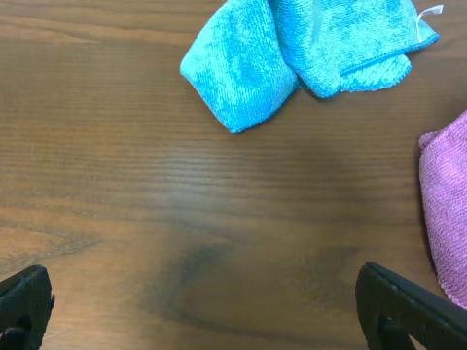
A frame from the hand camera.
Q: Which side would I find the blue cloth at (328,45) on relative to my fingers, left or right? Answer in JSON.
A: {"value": "right"}
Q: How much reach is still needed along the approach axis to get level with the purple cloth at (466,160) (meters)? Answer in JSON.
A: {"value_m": 0.107}
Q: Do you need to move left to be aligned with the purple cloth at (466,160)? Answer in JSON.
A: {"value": false}
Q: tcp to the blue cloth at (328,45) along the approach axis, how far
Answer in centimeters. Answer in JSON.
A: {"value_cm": 19.3}
